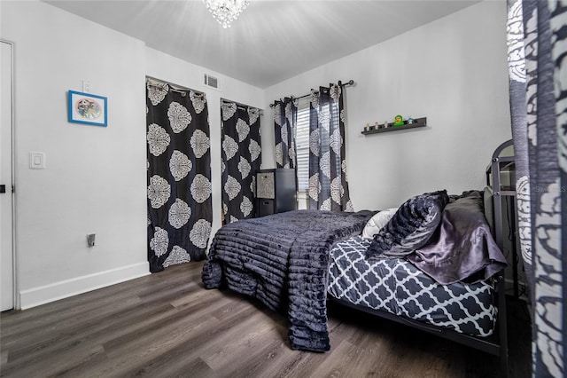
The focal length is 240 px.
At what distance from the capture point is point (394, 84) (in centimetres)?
276

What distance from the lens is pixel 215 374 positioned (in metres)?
1.23

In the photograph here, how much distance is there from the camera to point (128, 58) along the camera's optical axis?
2.58m

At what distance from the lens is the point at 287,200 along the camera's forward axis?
11.8 ft

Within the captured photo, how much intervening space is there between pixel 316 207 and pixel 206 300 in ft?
6.22

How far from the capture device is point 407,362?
4.22 ft

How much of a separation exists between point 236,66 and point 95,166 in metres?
2.17

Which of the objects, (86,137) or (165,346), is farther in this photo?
(86,137)

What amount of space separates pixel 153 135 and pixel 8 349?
2168mm

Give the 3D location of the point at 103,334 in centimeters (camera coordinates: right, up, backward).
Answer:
(-121, -97, -158)

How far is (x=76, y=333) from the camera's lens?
160cm

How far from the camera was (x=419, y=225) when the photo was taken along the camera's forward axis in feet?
4.08

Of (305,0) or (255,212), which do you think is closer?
(305,0)

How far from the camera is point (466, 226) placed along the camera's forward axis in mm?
1181

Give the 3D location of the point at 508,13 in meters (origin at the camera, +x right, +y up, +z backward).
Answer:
(0.86, 0.67, -0.90)

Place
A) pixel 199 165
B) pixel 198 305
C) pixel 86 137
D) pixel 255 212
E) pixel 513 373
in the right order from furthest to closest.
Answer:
pixel 255 212 > pixel 199 165 > pixel 86 137 > pixel 198 305 > pixel 513 373

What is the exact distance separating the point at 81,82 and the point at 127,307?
213 centimetres

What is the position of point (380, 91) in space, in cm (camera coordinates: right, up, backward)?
(118, 118, -287)

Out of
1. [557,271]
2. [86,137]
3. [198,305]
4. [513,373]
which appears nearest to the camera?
[557,271]

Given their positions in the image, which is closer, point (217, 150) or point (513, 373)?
point (513, 373)

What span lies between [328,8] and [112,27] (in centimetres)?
221

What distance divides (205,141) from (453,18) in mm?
3128

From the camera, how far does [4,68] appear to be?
6.33ft
